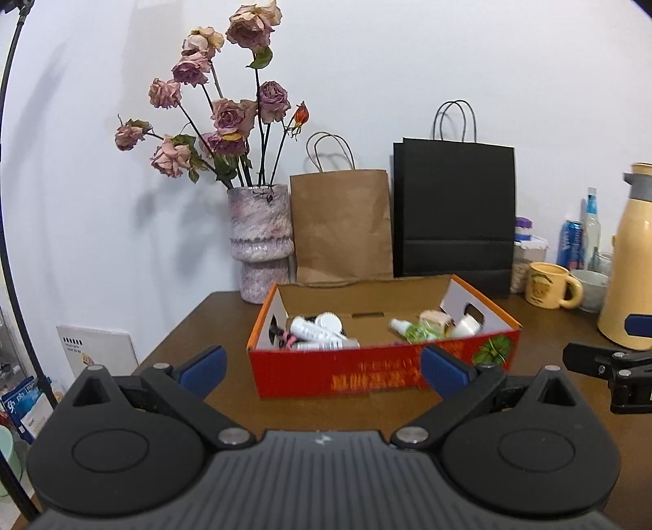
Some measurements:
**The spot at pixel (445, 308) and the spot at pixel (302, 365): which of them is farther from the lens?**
spot at pixel (445, 308)

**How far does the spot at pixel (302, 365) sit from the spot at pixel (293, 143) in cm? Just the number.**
50.2

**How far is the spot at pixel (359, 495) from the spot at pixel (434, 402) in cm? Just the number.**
31.2

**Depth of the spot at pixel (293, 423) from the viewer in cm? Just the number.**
29.3

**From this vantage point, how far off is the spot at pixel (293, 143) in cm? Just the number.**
63.2

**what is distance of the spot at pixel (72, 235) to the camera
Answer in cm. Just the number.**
71.6

